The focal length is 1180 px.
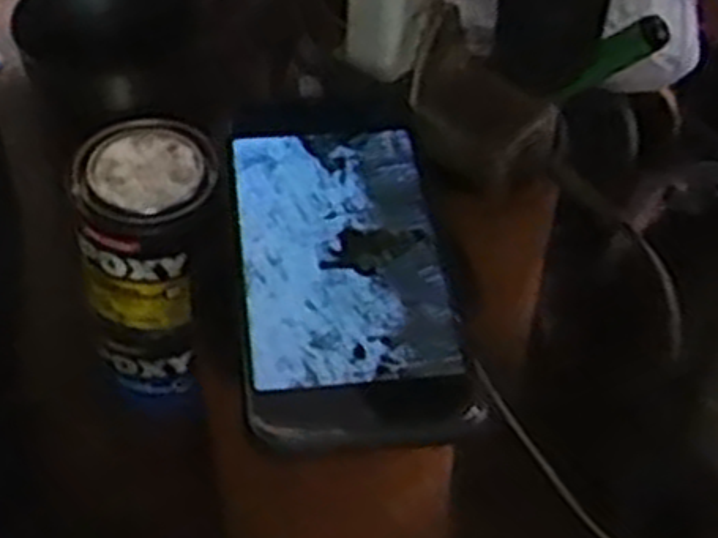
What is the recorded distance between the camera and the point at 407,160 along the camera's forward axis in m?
0.456

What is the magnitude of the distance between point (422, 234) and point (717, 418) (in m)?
0.170

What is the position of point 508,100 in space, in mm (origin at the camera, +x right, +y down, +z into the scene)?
(63, -71, 498)

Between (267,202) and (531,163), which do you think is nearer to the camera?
(267,202)

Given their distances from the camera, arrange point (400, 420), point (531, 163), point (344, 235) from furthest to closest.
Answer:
point (531, 163) → point (344, 235) → point (400, 420)

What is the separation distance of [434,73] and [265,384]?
0.189 m

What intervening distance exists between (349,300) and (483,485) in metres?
0.172

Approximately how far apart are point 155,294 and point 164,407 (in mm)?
89

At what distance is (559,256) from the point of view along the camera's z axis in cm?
64.4

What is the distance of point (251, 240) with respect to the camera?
1.398 feet

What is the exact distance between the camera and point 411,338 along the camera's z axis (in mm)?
394

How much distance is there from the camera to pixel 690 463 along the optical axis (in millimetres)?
518

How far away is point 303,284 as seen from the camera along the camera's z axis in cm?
41.1

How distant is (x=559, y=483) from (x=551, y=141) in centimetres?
15.4

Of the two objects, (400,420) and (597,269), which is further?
(597,269)

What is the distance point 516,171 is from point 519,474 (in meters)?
0.138

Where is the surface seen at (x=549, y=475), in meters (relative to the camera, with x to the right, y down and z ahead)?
(0.086, 0.093, 0.528)

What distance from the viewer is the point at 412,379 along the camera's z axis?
1.257ft

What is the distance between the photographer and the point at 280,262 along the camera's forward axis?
418 millimetres

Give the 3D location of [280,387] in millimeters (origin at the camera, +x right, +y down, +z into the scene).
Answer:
(-26, 38, 382)

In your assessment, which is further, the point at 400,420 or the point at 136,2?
the point at 136,2

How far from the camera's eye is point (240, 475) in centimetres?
46.1

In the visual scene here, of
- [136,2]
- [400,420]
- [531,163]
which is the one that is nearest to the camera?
[400,420]
